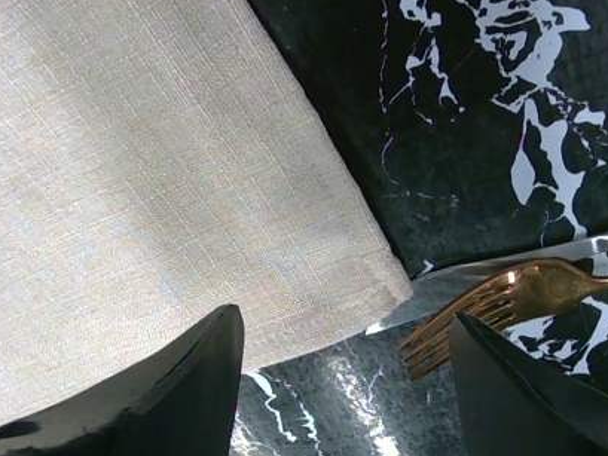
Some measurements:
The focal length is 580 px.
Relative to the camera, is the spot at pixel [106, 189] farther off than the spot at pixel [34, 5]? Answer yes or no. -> yes
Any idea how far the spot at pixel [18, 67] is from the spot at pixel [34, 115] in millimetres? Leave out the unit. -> 13
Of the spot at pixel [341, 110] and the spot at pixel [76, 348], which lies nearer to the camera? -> spot at pixel [341, 110]
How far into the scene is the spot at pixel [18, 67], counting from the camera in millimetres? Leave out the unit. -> 157
